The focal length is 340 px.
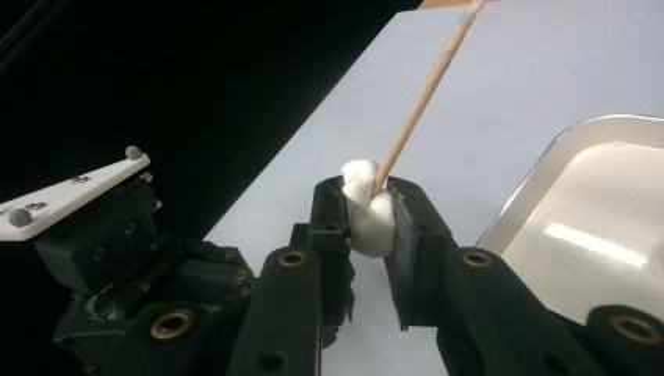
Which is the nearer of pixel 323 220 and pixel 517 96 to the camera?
pixel 323 220

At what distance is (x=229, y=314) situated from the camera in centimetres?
6.4

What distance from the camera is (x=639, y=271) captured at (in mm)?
164

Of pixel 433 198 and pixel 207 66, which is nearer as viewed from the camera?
pixel 433 198

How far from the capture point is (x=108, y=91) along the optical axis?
0.744m

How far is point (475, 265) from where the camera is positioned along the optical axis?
0.228ft

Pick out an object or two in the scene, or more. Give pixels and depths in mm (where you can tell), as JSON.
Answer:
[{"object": "thin wooden stick", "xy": [423, 97]}, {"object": "marshmallow", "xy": [368, 210], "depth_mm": 98}]

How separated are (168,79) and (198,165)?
8.03 inches

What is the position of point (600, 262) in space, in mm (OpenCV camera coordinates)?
(140, 39, 176)

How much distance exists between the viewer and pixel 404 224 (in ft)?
0.279

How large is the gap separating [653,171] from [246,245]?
0.346 m

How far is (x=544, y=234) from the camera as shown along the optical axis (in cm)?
20.0

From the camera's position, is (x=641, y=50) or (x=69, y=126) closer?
(x=641, y=50)

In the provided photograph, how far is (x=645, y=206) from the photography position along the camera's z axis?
0.583 feet

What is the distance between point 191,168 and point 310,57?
1.292ft

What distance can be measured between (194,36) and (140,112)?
20.9 centimetres

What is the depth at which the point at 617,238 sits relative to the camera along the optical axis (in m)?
0.177

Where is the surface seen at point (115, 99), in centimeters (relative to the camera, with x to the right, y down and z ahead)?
(-48.0, -19.6, 75.0)
